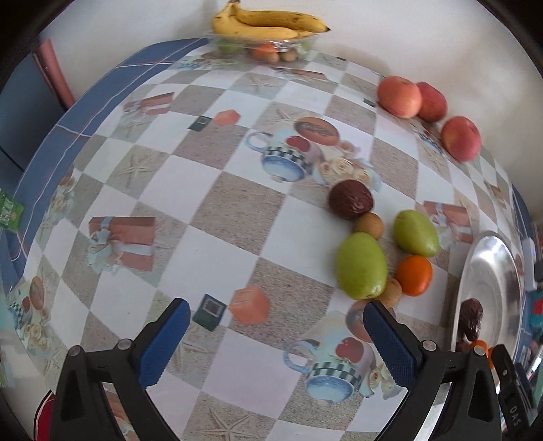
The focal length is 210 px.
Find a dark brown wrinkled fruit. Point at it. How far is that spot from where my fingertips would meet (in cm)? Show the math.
Where the fingertips would meet: pixel (274, 293), depth ≈ 13.1 cm
Dark brown wrinkled fruit: pixel (349, 199), depth ≈ 15.7 cm
Ahead = object depth − fingertip depth = 15.7 − 13.1 = 2.6 cm
Right of the fingertips ≈ 6.0 cm
Down from the fingertips ≈ -6.6 cm
Total distance = √(ahead² + right² + down²) = √(2.6² + 6.0² + (-6.6)²) = 9.3 cm
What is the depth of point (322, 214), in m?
0.180
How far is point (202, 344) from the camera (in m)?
0.140
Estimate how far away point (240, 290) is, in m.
0.155
